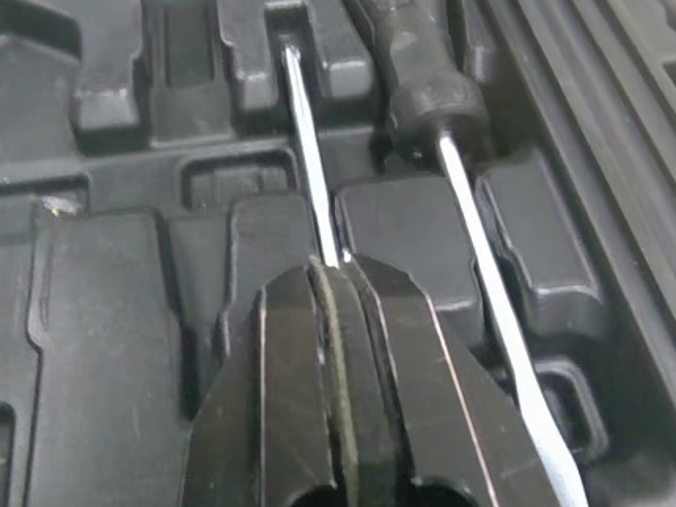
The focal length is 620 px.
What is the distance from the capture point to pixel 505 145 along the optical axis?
0.128 m

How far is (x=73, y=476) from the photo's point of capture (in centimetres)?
9.2

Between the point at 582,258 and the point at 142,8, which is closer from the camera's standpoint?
the point at 582,258

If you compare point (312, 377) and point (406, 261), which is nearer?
point (312, 377)

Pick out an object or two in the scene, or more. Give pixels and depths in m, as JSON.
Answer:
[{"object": "screwdriver", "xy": [305, 143], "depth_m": 0.124}]

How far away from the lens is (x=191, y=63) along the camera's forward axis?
0.466 feet

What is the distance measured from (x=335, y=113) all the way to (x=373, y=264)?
52 millimetres

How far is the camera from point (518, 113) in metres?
0.125

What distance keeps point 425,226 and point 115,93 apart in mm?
70

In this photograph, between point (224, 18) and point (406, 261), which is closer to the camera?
point (406, 261)

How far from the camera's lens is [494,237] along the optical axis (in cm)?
11.4

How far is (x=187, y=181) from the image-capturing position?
13.1 centimetres

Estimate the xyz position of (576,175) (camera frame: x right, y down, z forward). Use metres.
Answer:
(0.042, -0.014, 0.113)

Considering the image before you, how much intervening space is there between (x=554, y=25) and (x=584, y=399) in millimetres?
75

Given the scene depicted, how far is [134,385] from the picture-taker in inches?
3.90

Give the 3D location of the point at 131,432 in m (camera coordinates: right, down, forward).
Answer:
(-0.033, 0.028, 0.096)

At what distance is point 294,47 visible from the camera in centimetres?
13.8

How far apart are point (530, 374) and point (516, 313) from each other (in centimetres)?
1.2
